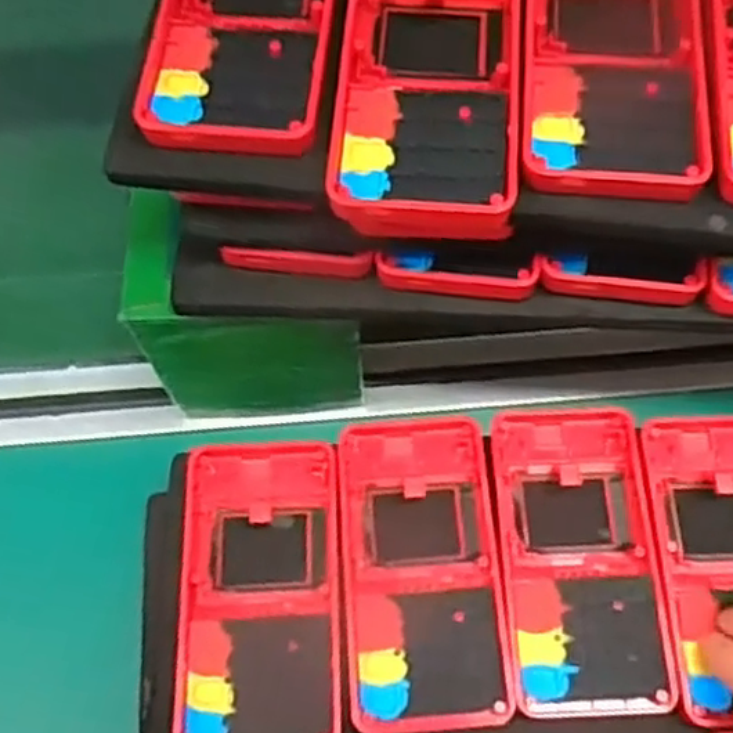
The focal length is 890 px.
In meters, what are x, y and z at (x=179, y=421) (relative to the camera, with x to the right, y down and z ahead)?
(-0.091, 0.026, 0.439)

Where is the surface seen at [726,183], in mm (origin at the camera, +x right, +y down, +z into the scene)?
(119, -60, 287)

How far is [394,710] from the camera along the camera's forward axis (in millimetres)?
340

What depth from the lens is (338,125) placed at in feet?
0.984

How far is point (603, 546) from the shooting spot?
369mm

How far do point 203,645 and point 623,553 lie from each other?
0.561 ft

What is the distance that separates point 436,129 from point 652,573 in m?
0.194

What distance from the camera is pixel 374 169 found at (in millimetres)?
296

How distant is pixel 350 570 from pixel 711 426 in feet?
0.552

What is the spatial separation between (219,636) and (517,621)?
0.380ft

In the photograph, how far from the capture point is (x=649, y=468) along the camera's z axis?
0.376 metres

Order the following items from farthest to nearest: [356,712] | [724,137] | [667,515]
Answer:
[667,515] > [356,712] > [724,137]

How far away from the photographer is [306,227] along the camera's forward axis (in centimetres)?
32.7

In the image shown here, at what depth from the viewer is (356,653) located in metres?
0.347

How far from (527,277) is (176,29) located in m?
0.157

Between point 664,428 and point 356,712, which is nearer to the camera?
point 356,712

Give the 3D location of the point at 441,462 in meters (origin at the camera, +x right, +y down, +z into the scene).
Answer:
(0.032, 0.041, 0.383)

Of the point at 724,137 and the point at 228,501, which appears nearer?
the point at 724,137

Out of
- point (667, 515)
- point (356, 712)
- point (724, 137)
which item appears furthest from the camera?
point (667, 515)

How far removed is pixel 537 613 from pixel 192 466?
0.152 m

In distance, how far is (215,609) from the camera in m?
0.356

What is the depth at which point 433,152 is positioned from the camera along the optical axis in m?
0.297

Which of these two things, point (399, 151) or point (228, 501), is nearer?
point (399, 151)
